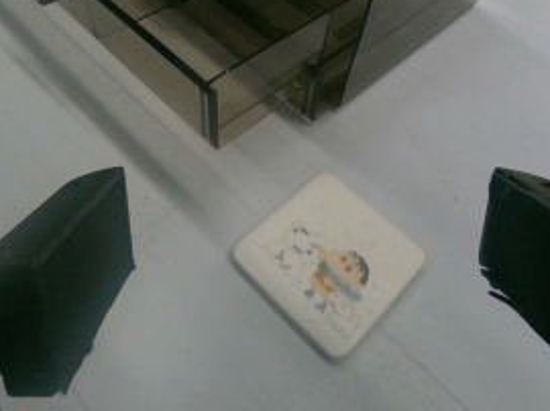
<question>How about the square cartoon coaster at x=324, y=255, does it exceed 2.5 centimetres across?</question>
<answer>Yes.</answer>
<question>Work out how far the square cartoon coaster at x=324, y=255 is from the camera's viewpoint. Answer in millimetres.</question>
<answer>About 178 millimetres.</answer>
